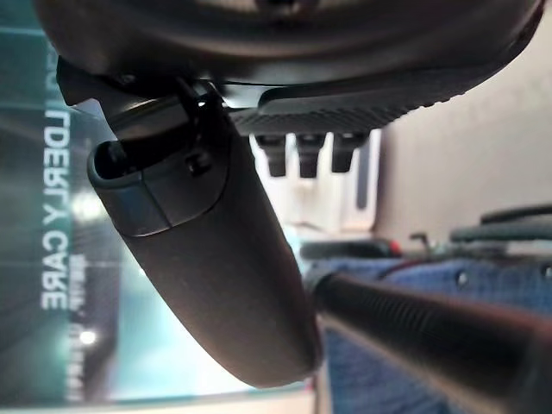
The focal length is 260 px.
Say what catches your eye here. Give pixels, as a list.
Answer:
- dark handle bar (414,331)

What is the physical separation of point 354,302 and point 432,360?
3.6cm

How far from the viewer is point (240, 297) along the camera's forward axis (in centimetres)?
7.7

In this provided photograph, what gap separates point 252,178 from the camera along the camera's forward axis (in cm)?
7.3

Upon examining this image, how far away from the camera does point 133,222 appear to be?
0.062m

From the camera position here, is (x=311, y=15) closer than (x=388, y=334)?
Yes

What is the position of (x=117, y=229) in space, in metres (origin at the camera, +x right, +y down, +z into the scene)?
(-0.038, 0.003, 0.063)

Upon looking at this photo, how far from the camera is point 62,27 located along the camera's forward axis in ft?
0.144

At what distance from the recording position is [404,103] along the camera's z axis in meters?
0.063

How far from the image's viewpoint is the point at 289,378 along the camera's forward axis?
9.7 cm

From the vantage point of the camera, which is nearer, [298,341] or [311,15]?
[311,15]

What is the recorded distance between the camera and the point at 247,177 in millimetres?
71

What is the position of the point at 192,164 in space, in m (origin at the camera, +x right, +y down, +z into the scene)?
(-0.019, -0.012, 0.061)

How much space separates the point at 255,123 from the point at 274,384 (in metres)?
0.094

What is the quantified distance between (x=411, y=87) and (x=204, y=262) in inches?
2.54

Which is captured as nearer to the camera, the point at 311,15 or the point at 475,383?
the point at 311,15

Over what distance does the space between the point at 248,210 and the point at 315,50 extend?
0.132ft

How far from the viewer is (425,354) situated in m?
0.101
